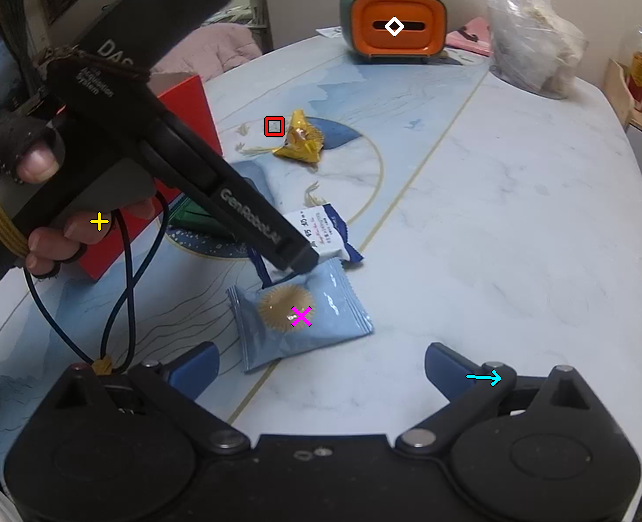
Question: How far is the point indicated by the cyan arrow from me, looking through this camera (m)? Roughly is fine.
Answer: 0.08

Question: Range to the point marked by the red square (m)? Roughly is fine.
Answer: 0.39

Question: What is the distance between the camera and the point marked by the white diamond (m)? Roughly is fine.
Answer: 0.47

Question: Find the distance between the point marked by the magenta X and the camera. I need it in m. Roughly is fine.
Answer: 0.21

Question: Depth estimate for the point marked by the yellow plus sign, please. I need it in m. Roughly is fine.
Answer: 0.14

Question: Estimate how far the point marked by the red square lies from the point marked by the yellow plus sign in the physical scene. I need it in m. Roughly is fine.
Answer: 0.30

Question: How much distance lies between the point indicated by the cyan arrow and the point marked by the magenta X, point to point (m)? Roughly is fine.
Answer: 0.14

